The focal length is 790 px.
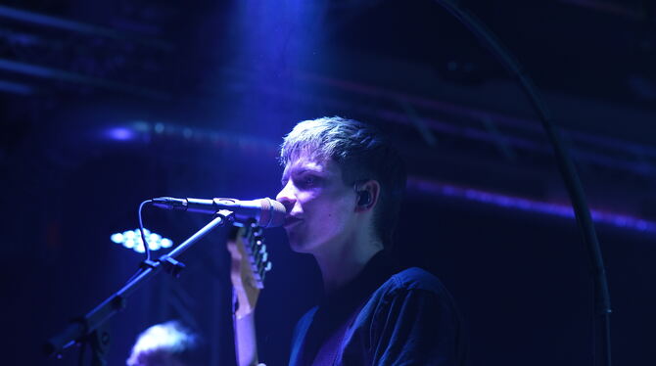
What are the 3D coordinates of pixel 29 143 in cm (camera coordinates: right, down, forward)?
(-279, -37, 739)

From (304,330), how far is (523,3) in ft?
15.6

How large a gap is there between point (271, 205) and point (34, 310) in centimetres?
662

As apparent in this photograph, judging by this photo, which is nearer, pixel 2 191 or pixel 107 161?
pixel 107 161

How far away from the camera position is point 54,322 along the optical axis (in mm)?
8156

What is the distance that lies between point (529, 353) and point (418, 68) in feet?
11.0

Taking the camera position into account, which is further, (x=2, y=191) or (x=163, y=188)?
(x=2, y=191)

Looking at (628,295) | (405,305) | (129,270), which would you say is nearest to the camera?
(405,305)

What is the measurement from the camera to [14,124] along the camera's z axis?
336 inches

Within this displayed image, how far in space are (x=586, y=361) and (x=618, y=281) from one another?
3.70 feet

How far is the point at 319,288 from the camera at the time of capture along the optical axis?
5.27m

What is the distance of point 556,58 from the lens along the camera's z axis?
823 cm

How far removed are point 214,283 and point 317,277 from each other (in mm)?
1757

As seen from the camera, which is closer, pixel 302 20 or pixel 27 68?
pixel 302 20

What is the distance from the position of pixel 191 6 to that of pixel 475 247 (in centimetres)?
416

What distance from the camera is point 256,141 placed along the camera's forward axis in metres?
6.75

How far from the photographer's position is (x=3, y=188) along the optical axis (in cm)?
830

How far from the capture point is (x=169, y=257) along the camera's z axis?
8.00ft

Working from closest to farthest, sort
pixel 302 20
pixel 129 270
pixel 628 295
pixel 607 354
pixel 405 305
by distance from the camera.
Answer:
pixel 405 305 < pixel 607 354 < pixel 302 20 < pixel 129 270 < pixel 628 295

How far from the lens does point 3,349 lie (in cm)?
839

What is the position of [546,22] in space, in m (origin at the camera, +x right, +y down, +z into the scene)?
(1.97, -1.44, 7.12)

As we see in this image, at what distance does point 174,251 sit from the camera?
2.49 m

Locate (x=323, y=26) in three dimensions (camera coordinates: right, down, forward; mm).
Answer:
(-36, -1288, 6516)
